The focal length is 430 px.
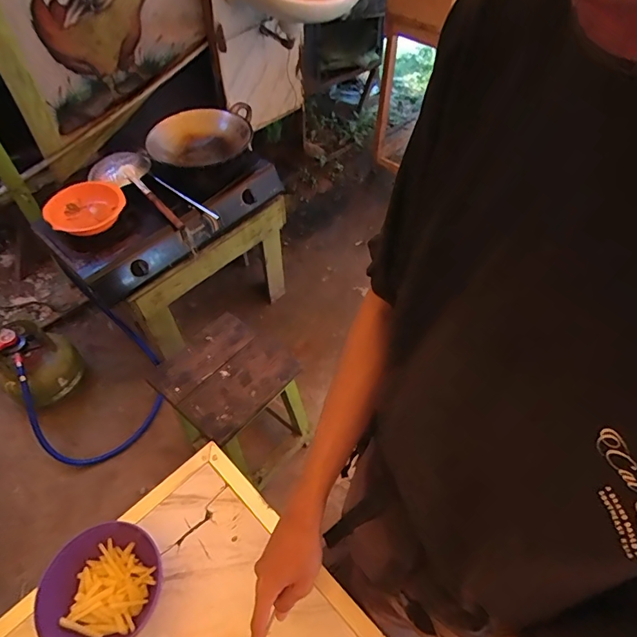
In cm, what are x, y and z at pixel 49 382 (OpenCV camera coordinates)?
(-90.5, 21.6, 145.8)

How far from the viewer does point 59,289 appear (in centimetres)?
184.4

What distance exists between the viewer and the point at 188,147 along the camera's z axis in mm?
1395

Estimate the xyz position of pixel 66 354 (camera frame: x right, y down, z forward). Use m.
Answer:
(-0.818, 0.118, 1.404)

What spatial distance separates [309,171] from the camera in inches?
94.42

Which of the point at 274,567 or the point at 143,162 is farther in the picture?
the point at 143,162

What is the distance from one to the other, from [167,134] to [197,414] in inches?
36.80

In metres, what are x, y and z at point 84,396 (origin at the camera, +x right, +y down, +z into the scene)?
(-0.853, 0.285, 1.578)

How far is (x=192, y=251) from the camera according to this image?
1322mm

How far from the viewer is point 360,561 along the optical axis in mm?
580

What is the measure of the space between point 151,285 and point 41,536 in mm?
807

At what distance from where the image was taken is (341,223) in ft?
7.39

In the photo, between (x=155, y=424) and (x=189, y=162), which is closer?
(x=189, y=162)

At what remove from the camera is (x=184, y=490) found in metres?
0.69

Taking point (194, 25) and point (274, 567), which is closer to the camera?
point (274, 567)

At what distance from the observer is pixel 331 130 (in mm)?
2728

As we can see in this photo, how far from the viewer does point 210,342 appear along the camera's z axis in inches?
45.84

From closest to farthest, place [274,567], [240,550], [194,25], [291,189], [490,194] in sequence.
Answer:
1. [490,194]
2. [274,567]
3. [240,550]
4. [194,25]
5. [291,189]

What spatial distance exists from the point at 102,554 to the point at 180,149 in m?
1.17

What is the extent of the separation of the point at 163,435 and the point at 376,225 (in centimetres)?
139.1

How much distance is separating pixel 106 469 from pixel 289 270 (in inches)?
42.50

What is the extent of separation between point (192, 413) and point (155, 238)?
574 mm

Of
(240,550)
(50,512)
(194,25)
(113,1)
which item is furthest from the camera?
(194,25)
